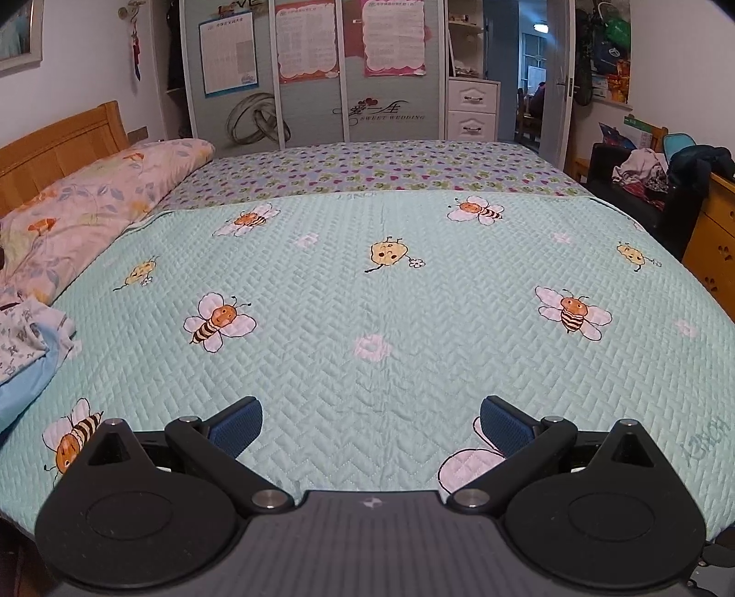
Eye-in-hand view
what depth is the spot at pixel x=189, y=125 at
1) 5.50 metres 2) 2.21 metres 3) 3.49 metres
-> 2)
Estimate depth: the spot at pixel x=546, y=266.
1) 0.30 metres 2) 0.61 metres
-> 2)
I'd like to know which is nearer the camera: the spot at pixel x=516, y=61 or the spot at pixel x=426, y=125.
1) the spot at pixel x=426, y=125 2) the spot at pixel x=516, y=61
-> 1)
Camera-to-spot at pixel x=192, y=273 range?
1) 1.33 metres 2) 0.65 metres
-> 2)
